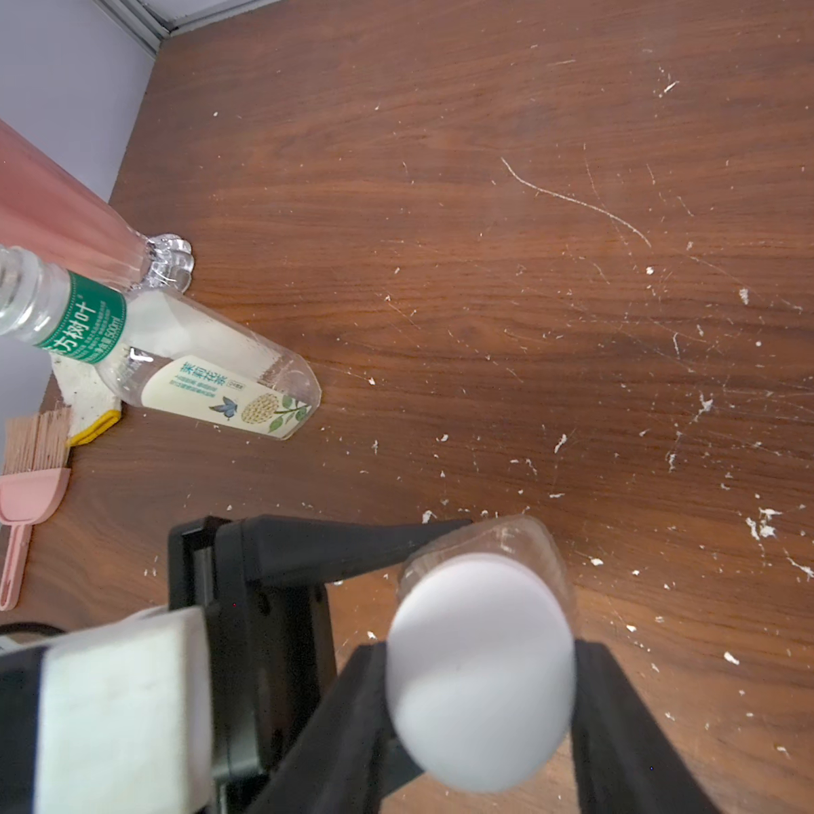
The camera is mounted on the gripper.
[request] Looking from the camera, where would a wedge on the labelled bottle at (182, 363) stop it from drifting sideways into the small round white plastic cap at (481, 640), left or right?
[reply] Right.
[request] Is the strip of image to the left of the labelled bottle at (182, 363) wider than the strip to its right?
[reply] No.
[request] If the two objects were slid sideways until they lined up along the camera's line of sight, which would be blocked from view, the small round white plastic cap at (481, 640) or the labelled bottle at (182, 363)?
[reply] The labelled bottle.
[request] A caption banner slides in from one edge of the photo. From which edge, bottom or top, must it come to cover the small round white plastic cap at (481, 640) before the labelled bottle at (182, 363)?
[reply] Bottom.
